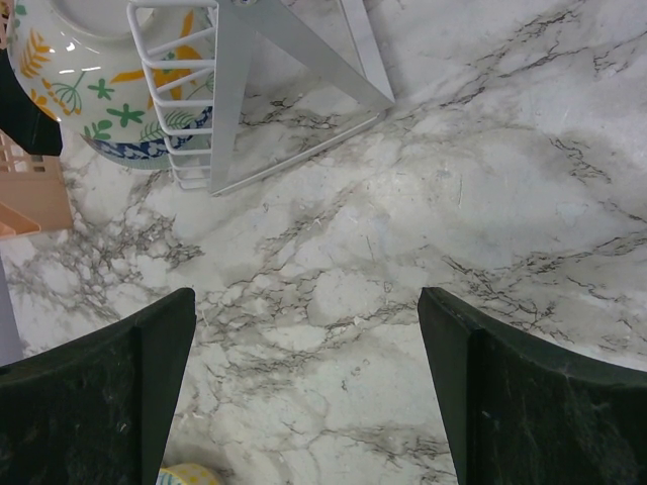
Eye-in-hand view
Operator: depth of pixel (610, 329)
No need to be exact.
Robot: 10 inches
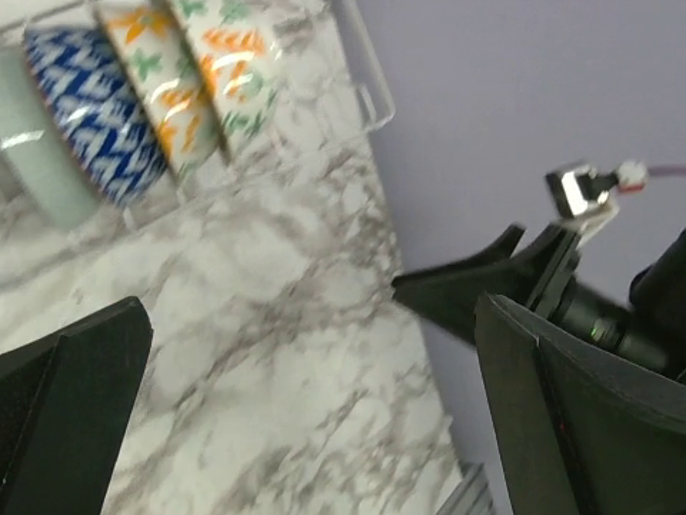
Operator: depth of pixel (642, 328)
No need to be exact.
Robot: 16 inches
